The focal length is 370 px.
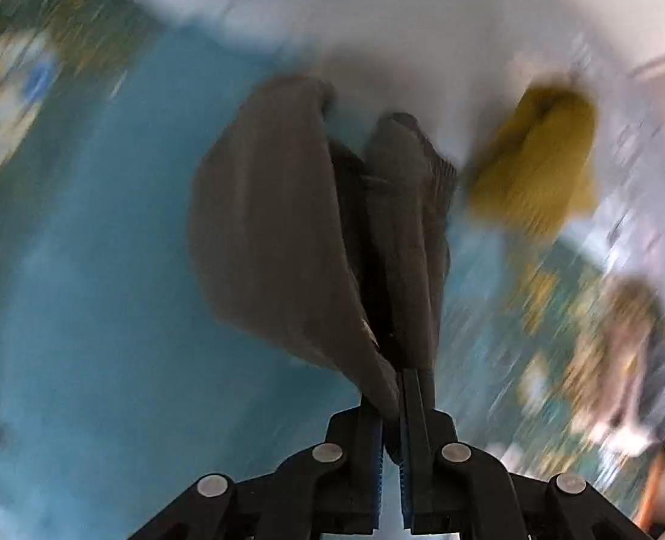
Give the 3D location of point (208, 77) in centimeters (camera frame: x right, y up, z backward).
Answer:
(-15.0, 22.2, -37.4)

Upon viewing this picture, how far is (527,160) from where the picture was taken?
350 millimetres

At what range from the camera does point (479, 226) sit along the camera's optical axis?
47.6 cm

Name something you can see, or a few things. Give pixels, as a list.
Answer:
- grey garment (282, 232)

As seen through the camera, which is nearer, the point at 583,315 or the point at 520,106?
the point at 520,106

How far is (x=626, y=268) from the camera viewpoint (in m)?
0.59

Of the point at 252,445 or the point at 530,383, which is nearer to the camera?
the point at 252,445

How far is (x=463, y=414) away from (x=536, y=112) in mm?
388

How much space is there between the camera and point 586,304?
55.2cm

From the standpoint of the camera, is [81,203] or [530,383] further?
[530,383]

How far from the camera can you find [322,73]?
1.310 feet

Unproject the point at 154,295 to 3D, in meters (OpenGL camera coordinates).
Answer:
(-0.177, -0.024, -0.338)

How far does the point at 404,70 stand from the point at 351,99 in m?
0.08

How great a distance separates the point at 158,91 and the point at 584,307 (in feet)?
2.40

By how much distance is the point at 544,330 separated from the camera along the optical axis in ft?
1.66

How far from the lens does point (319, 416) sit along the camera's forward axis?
1.221 feet

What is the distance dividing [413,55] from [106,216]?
406 mm

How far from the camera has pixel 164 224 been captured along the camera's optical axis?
34.9 centimetres
